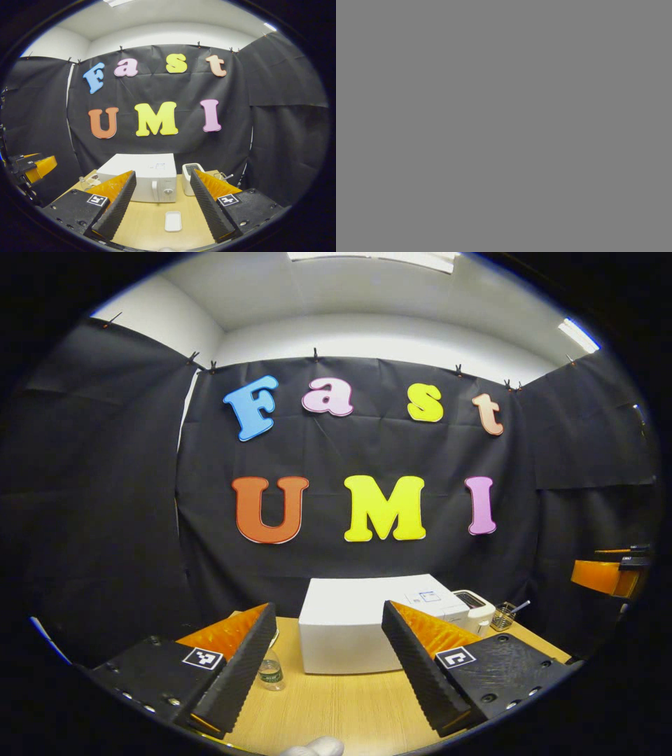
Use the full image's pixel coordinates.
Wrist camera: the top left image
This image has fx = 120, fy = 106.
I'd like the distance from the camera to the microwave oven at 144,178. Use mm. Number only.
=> 466
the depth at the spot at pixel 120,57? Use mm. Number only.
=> 849
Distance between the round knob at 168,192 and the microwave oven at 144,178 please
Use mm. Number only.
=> 152
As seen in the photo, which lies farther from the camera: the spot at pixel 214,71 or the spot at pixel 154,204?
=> spot at pixel 214,71
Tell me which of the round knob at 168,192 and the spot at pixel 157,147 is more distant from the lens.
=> spot at pixel 157,147
